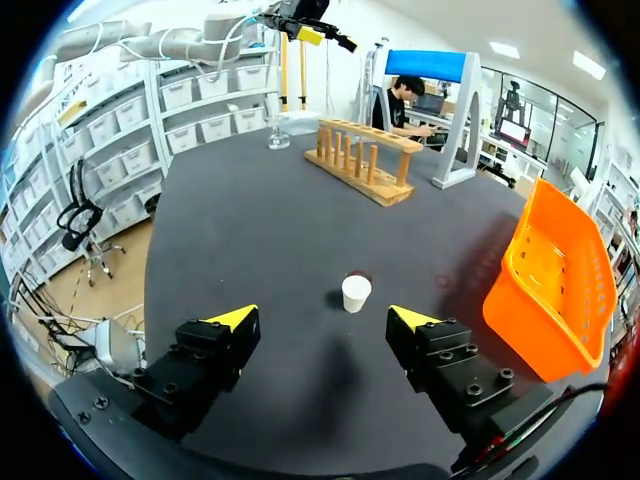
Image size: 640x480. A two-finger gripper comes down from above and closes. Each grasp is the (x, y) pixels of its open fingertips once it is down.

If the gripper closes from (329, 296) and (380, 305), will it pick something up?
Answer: Yes

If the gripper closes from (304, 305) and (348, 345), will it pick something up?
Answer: No

